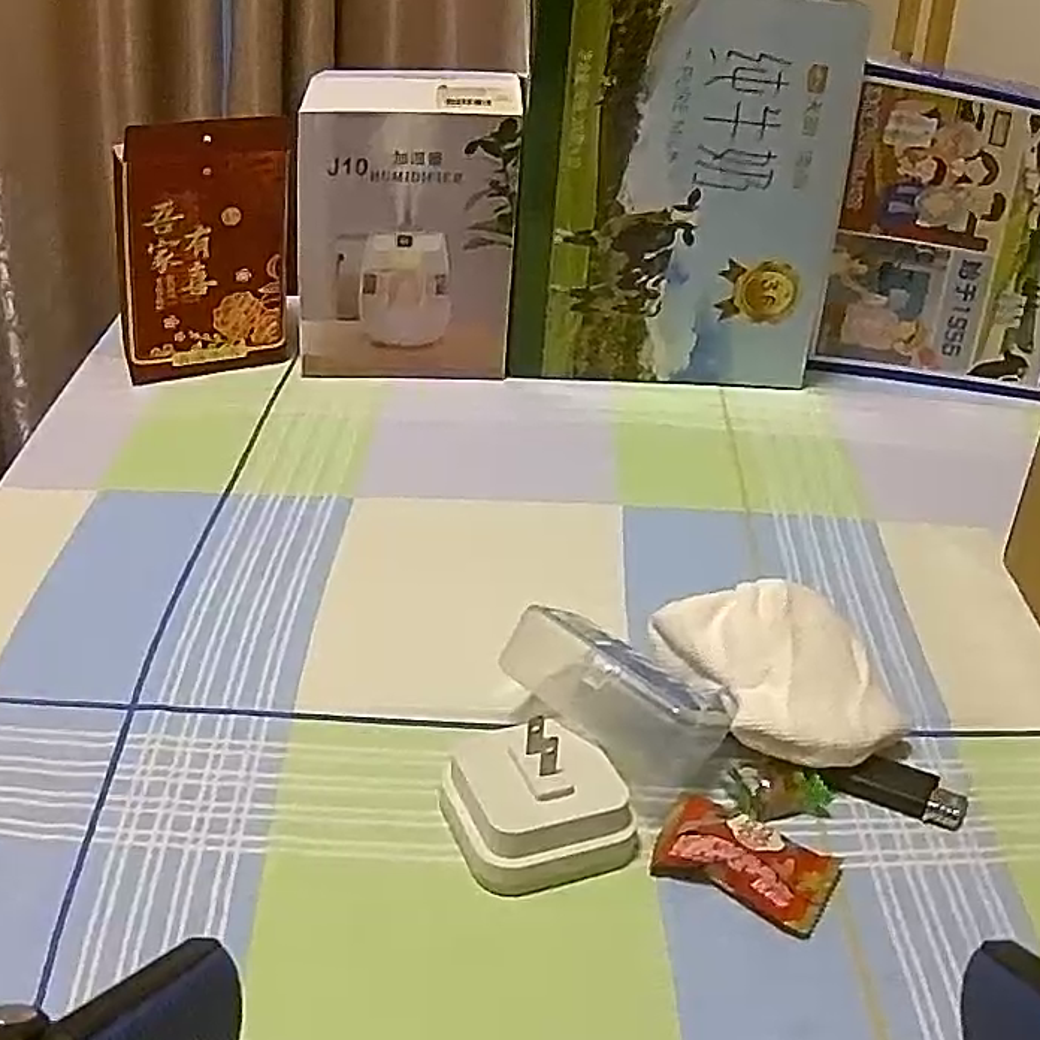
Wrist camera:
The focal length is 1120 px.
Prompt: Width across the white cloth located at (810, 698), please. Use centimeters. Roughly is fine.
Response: 9

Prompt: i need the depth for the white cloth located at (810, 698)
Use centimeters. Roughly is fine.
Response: 45

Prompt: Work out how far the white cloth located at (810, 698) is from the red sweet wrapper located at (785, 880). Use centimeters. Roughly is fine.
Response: 8

